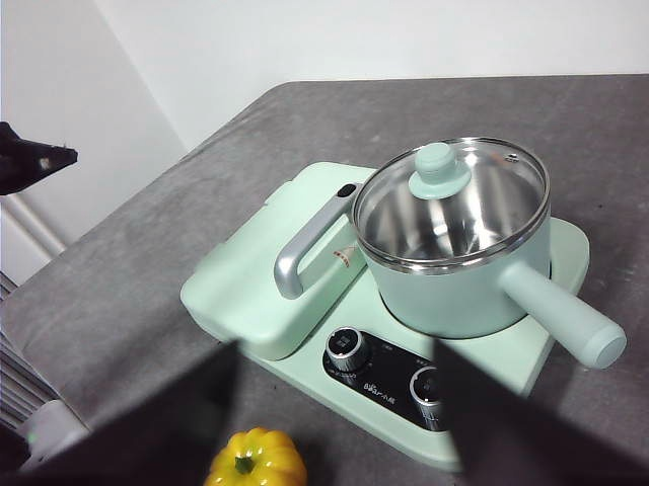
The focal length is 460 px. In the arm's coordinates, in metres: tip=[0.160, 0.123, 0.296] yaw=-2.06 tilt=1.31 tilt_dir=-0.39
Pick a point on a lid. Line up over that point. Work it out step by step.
Lid: at (453, 195)
Where the gripper would land: below the picture
Error right in the picture ~ 0.056 m
Error up in the picture ~ 0.231 m
Picture right, in the arm's axes = (cos(yaw), sin(yaw)) = (cos(-2.06), sin(-2.06)) = (-0.470, -0.883)
Picture up, in the arm's axes = (-sin(yaw), cos(yaw)) = (0.883, -0.470)
Move = error right * picture right + error up * picture up = 0.056 * (-0.470, -0.883) + 0.231 * (0.883, -0.470) = (0.178, -0.158) m
Goal = tip + move = (0.160, 0.123) + (0.178, -0.158) = (0.338, -0.035) m
Distance to move = sqrt(0.178**2 + (-0.158)**2) = 0.238 m
Lined up before the move (within 0.02 m)? 0.238 >= 0.02, so no
